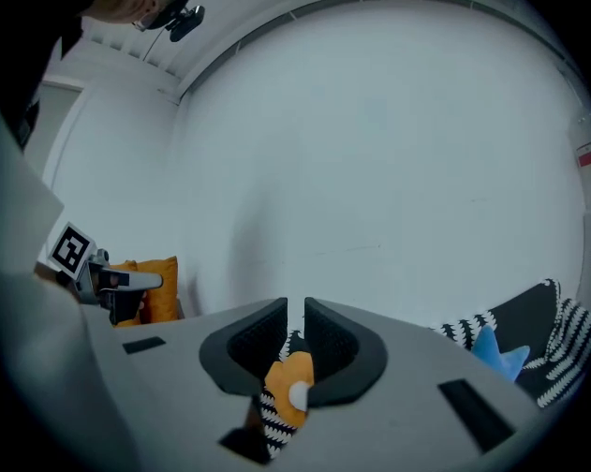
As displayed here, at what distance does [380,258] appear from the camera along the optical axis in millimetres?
372

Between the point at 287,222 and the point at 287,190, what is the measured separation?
0.376 ft

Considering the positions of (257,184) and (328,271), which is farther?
(257,184)

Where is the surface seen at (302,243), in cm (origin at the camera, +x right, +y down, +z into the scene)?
(2.2, 2.4, 47.5)

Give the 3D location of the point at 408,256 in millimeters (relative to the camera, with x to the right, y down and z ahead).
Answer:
(321, 60, 336)

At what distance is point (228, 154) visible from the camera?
2.050ft

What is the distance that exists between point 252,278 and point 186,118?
154.6 centimetres

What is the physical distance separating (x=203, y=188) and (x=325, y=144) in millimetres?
697

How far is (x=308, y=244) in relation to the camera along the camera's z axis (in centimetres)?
46.6

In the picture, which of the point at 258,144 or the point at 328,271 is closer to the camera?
the point at 328,271

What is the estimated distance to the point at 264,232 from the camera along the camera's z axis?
1.772 ft

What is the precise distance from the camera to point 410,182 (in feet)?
1.058

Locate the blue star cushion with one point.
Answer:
(499, 356)

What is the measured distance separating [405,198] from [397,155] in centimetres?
13.2

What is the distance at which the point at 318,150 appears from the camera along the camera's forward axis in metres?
0.433

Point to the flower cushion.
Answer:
[286,390]

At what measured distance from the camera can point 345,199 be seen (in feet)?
1.342

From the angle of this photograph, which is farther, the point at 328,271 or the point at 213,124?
the point at 213,124

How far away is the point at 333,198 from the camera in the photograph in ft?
1.390
